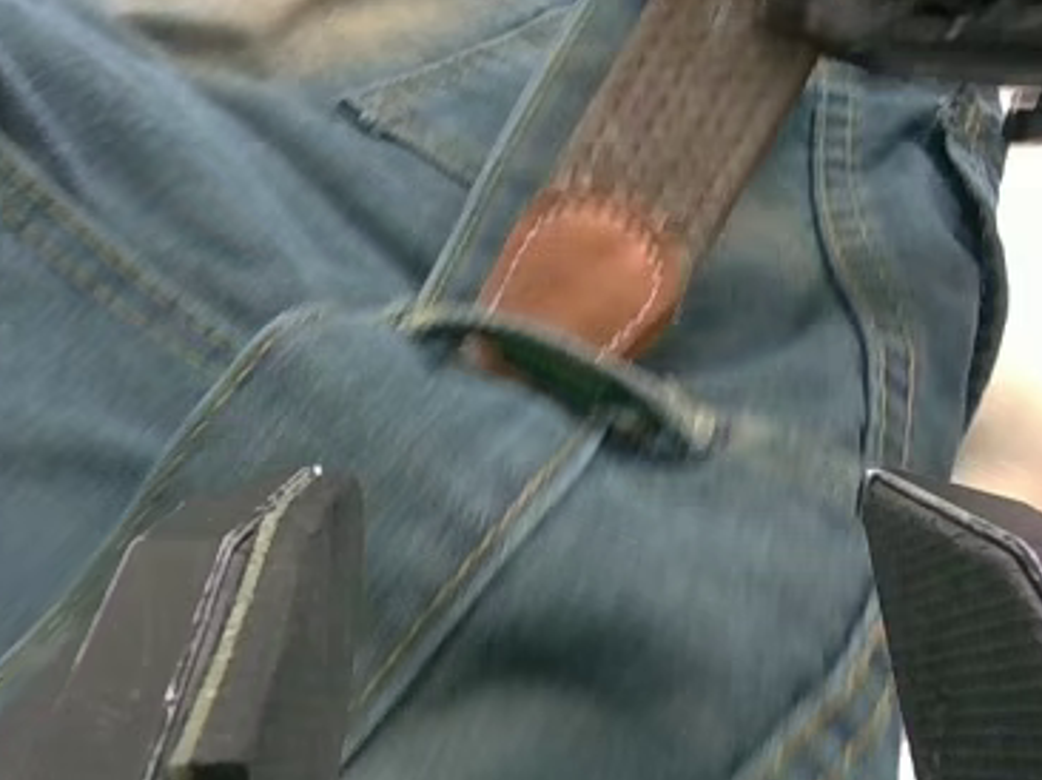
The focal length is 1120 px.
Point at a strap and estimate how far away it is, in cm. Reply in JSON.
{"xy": [698, 92], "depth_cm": 21.7}
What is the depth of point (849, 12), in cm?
20.5
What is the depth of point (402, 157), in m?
0.258
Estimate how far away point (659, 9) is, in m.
0.222
